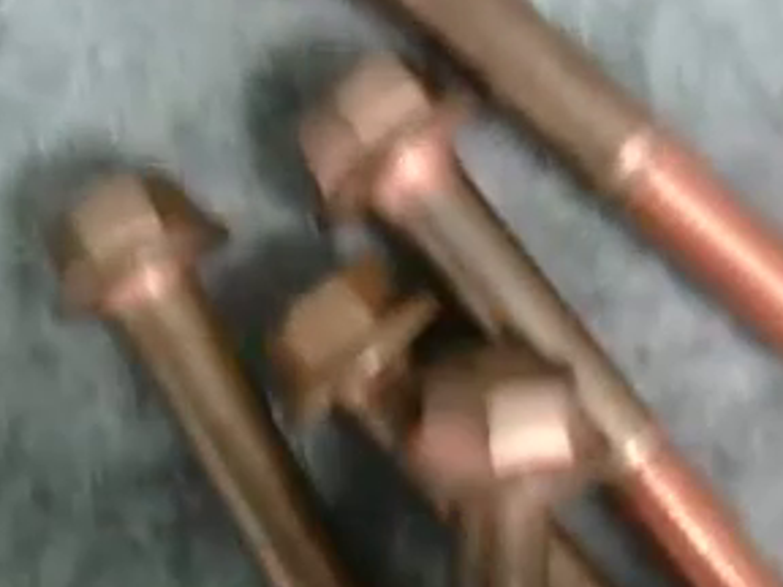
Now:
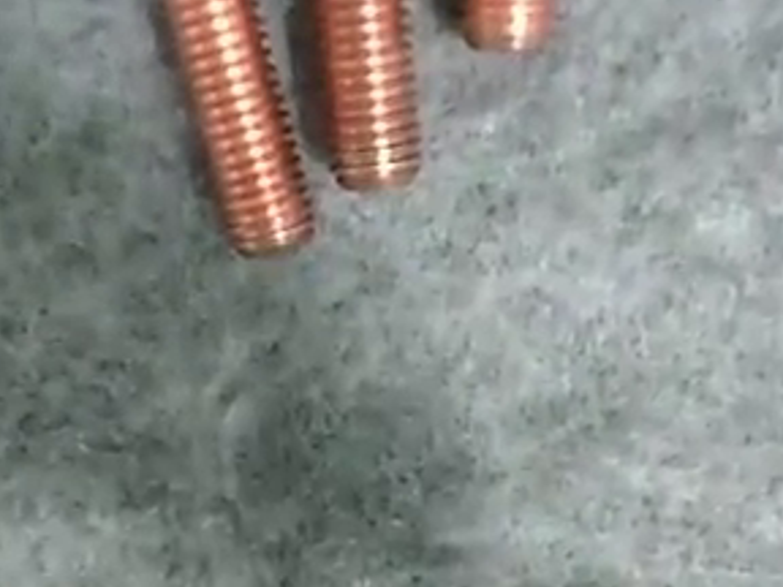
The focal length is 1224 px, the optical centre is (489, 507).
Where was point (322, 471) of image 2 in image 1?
out of view
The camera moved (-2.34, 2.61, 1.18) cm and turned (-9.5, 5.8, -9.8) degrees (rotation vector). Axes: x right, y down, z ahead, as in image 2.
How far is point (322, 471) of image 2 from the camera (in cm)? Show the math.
Match in image 1: out of view, so can't triangulate
Depth ~ 14.1 cm
